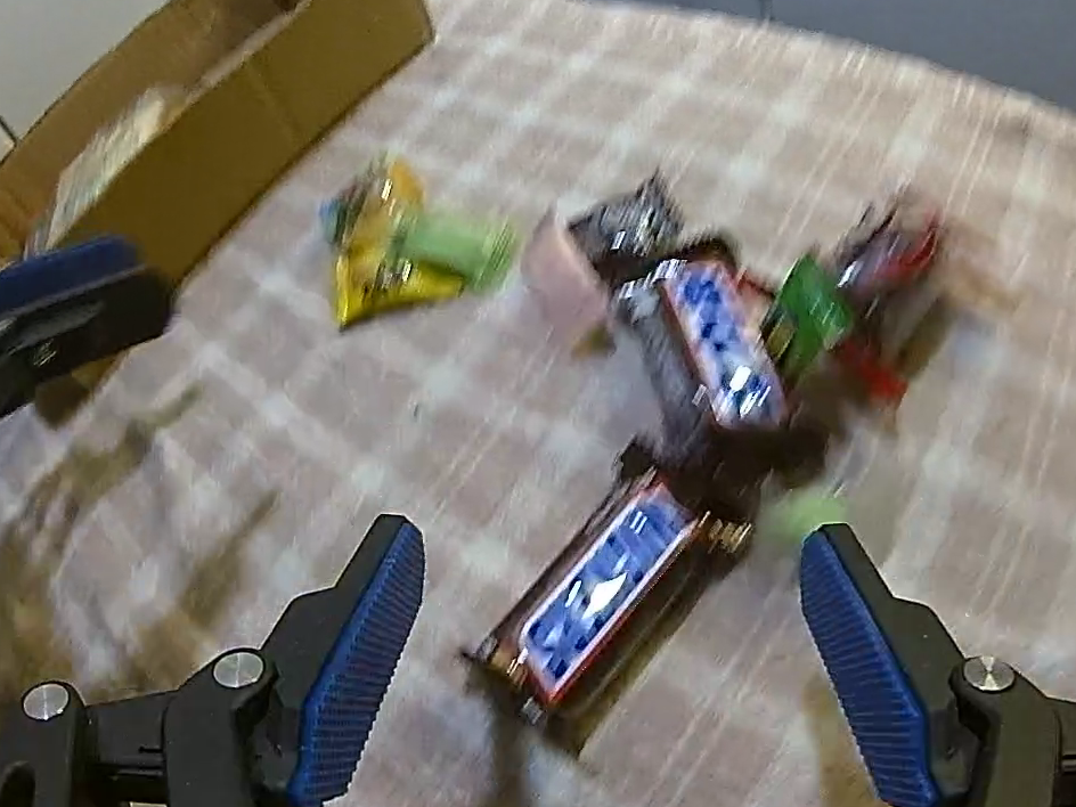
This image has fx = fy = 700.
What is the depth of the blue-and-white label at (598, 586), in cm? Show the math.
Actual size ≈ 1.6 cm
Edge pixels: (574, 567), (628, 611)
Size in pixels = √((628 − 574)² + (611 − 567)²) = 70 px
Depth = focal length × actual size ÷ size in pixels = 700 × 1.6 ÷ 70 = 16.0 cm
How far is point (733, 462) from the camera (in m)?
0.168
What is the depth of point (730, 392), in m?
0.170
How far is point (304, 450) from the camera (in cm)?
20.7
